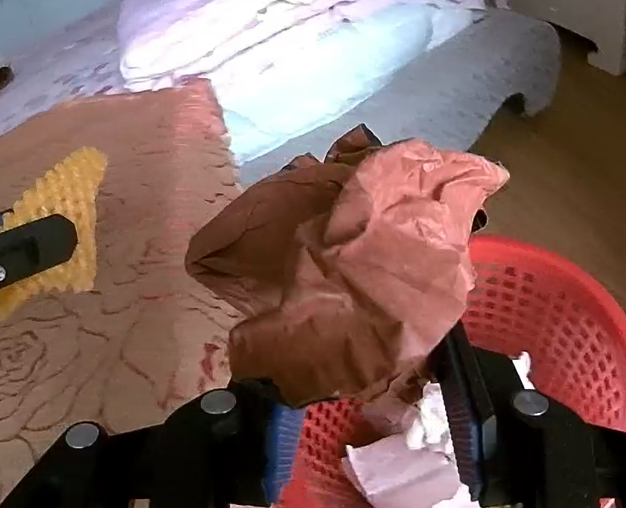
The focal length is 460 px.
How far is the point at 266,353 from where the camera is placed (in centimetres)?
10.1

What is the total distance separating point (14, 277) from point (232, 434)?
0.345ft

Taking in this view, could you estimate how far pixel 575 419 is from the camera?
2.71 inches

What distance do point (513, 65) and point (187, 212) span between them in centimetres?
99.7

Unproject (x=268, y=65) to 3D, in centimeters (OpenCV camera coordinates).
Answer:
(-9.7, -37.3, 85.8)

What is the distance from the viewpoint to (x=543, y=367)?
11.46 inches

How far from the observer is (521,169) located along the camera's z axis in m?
1.05

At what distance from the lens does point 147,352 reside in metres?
0.23

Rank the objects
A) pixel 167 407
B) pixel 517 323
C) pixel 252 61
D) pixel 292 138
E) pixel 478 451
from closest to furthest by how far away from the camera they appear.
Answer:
pixel 478 451
pixel 167 407
pixel 517 323
pixel 252 61
pixel 292 138

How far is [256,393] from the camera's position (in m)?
0.09

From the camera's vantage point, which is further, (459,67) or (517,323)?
(459,67)

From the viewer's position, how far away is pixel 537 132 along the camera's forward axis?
1.12 m

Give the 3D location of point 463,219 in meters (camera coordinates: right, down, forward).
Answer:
(0.036, -0.008, 0.107)

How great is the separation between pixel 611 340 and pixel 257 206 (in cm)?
20.5

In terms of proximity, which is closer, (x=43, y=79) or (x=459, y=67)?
(x=459, y=67)

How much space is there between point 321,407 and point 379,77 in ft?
2.74

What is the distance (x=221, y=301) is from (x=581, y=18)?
156.1 cm

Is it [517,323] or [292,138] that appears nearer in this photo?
[517,323]

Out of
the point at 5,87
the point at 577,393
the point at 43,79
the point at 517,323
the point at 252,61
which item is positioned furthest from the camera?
the point at 5,87

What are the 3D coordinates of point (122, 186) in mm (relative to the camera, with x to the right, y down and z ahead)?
(-155, -51, 346)

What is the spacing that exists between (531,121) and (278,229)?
4.151 feet

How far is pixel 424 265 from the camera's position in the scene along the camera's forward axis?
0.10 metres

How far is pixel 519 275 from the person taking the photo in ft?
0.87
